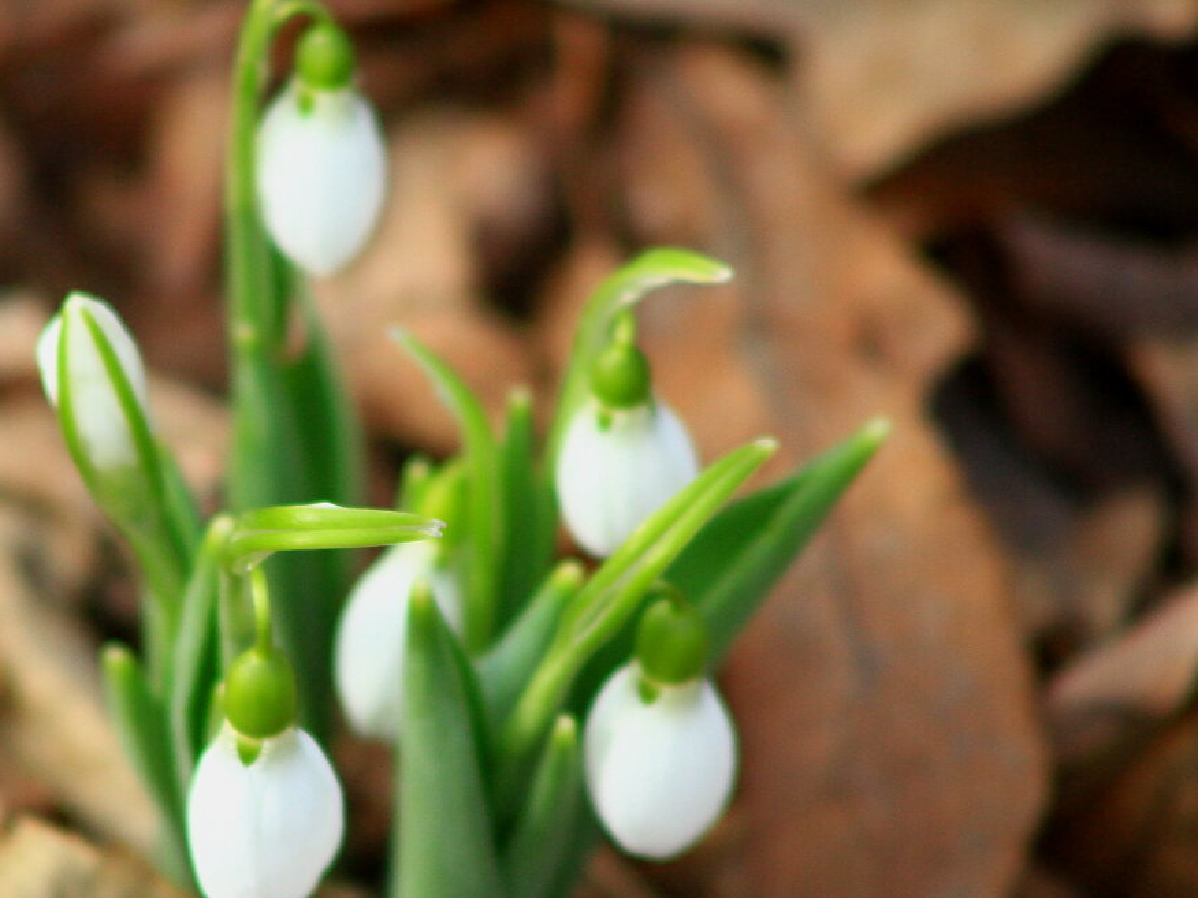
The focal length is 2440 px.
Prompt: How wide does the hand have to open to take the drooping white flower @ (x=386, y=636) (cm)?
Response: 1.2 cm

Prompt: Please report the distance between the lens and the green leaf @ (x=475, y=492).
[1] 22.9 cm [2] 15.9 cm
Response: 1

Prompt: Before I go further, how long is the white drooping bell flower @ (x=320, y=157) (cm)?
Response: 2.4 cm

